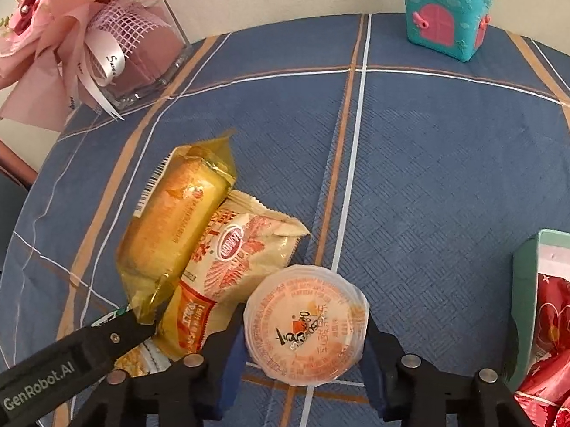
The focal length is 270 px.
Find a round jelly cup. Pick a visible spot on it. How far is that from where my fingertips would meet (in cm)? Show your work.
Where the fingertips would meet: pixel (300, 313), depth ≈ 12.9 cm
Round jelly cup: pixel (305, 318), depth ≈ 9.8 cm
Ahead = object depth - fingertip depth = 9.8 - 12.9 = -3.1 cm
Right of the fingertips ≈ 0.1 cm
Down from the fingertips ≈ -0.7 cm
Straight-line distance = √(ahead² + right² + down²) = √((-3.1)² + 0.1² + (-0.7)²) = 3.2 cm
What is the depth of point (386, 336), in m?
0.091
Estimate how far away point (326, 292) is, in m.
0.101
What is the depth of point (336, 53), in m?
0.209
